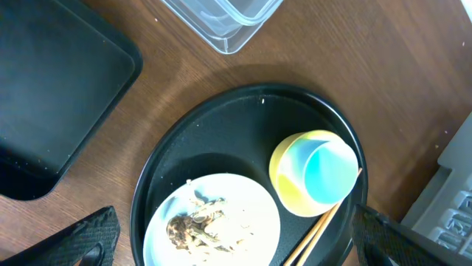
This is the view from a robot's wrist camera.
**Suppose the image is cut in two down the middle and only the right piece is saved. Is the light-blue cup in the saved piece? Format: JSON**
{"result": "yes"}

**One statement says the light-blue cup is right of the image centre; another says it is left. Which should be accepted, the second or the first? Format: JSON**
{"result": "the first"}

